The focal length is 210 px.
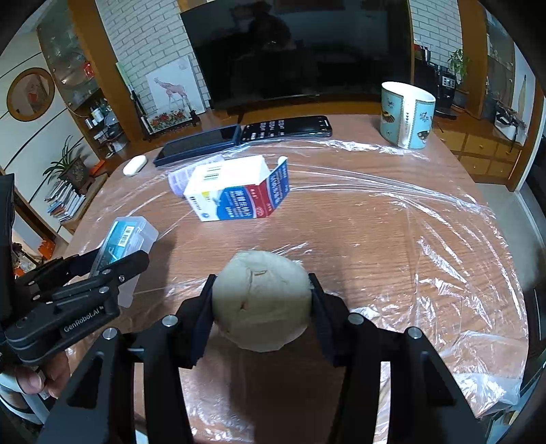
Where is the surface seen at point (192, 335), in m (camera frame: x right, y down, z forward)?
(-0.026, 0.039, 0.068)

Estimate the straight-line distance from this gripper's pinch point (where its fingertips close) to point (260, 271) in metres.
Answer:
0.030

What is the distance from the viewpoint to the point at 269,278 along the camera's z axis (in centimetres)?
10.1

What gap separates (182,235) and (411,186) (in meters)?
0.270

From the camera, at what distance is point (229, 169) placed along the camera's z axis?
0.655 feet

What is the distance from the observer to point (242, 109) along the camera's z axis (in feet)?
3.846

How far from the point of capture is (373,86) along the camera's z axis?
888 mm

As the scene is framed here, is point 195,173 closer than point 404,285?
No

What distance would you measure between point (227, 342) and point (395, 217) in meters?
0.190

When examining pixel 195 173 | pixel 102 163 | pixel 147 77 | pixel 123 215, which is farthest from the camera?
pixel 102 163

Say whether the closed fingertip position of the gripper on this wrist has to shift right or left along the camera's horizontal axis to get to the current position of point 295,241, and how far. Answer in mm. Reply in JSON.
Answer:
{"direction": "right", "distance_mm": 28}

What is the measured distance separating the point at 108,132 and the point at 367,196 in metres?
2.002

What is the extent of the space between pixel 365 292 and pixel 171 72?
1.787 metres

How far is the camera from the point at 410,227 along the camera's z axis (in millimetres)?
166

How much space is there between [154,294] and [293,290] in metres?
0.156

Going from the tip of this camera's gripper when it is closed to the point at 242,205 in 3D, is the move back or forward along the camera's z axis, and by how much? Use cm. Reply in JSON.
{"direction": "forward", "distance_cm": 7.2}

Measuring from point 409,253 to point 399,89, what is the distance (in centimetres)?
22.2

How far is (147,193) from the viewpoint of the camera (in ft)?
0.970

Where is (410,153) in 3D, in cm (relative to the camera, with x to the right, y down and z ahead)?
(20.5, -10.7, 22.6)

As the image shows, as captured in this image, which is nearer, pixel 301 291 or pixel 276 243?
pixel 301 291

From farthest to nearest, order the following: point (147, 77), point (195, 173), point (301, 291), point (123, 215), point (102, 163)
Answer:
point (102, 163) → point (147, 77) → point (123, 215) → point (195, 173) → point (301, 291)

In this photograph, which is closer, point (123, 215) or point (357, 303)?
point (357, 303)

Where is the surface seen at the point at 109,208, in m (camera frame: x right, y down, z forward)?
(-0.282, -0.040, 0.310)

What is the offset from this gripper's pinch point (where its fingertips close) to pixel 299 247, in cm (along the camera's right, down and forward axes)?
(3.1, -2.1, 5.5)

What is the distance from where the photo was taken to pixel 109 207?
311 mm

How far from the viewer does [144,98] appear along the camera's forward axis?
1.298 meters

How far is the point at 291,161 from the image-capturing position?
0.258 meters
